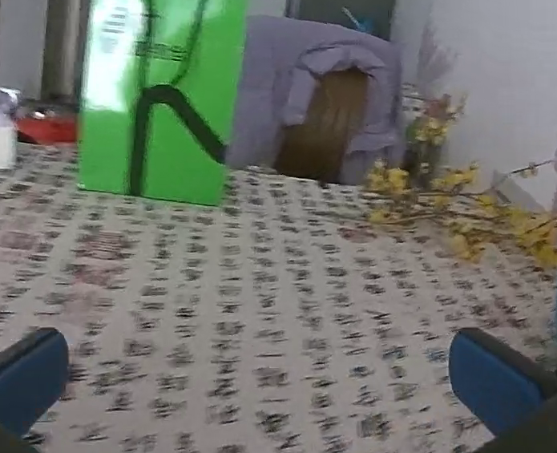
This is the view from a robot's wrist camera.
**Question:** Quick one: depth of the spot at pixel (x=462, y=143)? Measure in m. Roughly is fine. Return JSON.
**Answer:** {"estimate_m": 2.2}

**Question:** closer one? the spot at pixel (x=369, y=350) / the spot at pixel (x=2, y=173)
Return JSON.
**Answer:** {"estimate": "spot at pixel (x=369, y=350)"}

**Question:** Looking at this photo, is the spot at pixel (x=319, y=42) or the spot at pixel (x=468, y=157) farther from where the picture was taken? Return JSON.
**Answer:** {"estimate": "spot at pixel (x=468, y=157)"}

